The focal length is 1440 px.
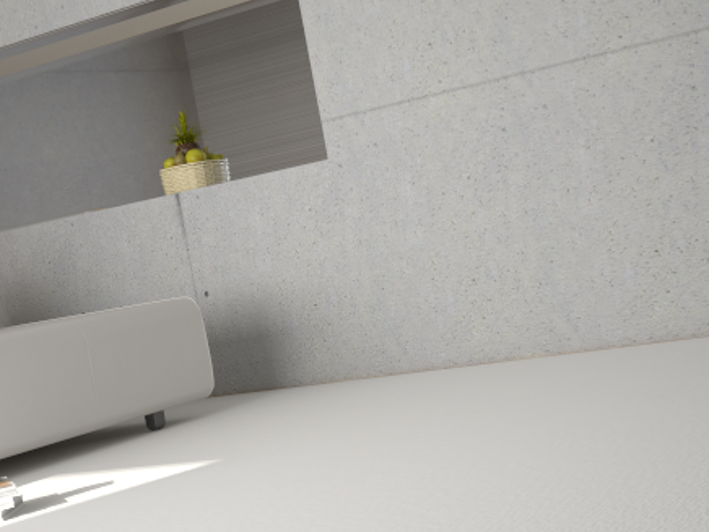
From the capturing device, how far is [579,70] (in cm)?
578

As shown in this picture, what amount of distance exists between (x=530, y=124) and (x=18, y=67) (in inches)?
147

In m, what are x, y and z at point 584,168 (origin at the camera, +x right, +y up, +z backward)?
(0.94, 0.40, -5.82)

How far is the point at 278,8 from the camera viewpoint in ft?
38.7

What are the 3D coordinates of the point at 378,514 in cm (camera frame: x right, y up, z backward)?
(6, -57, -335)

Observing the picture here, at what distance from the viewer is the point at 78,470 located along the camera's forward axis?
5276 millimetres

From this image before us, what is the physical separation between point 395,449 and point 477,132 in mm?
2171

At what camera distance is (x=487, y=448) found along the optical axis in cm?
397

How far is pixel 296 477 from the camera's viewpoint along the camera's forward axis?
4.13 metres

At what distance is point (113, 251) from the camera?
7.44 m

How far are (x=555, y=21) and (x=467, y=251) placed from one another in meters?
1.07

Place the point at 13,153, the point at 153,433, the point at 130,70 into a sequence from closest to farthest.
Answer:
the point at 153,433, the point at 13,153, the point at 130,70

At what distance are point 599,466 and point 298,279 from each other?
3506 mm

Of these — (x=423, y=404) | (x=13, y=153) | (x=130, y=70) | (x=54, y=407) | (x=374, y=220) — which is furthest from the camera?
(x=130, y=70)

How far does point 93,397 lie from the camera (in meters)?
5.75

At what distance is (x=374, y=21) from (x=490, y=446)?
2840 millimetres

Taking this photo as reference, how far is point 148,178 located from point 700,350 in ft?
24.1

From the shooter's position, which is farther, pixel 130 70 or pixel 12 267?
pixel 130 70

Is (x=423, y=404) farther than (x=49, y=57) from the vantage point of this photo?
No

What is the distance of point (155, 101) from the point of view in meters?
12.0

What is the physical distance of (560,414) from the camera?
433 centimetres

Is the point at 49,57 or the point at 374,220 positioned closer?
the point at 374,220

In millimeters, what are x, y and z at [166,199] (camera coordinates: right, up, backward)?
(-917, 332, -7184)
